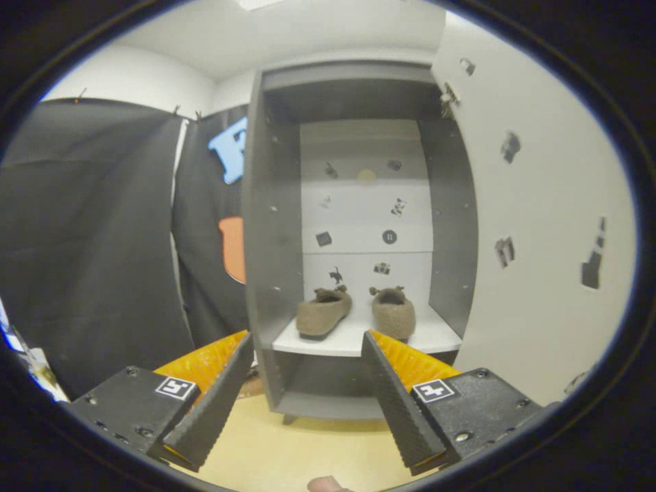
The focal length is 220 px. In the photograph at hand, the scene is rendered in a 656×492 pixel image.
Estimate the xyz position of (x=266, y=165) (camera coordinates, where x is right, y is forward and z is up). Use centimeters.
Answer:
(-10.8, 37.0, 16.8)

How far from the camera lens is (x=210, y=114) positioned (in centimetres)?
88.8

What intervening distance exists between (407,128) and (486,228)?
46.3 centimetres

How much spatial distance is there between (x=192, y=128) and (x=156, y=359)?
1346 mm

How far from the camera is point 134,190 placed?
26.03 inches

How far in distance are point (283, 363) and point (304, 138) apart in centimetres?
67.5

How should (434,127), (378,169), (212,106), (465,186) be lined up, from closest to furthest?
(465,186)
(434,127)
(378,169)
(212,106)

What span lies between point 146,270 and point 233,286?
40.5cm

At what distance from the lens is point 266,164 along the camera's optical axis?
14.57 inches

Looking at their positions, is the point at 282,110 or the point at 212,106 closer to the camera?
the point at 282,110

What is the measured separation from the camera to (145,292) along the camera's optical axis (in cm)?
68.3

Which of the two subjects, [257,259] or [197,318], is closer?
[257,259]

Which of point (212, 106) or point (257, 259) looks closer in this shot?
point (257, 259)

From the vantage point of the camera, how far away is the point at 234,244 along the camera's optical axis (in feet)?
2.60

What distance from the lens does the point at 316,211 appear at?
1.930 ft

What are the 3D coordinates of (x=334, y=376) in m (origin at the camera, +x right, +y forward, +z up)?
(0.025, 0.477, -0.379)

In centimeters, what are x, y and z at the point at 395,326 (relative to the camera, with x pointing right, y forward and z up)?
(11.5, 33.8, -15.2)

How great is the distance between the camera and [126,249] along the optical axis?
63.5 centimetres

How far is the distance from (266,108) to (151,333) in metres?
1.02

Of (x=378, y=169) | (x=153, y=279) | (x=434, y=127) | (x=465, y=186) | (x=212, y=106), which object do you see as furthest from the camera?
(x=212, y=106)

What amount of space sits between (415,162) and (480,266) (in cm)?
39.8

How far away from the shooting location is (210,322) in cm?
81.2

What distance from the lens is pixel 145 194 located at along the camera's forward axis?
71.3 centimetres
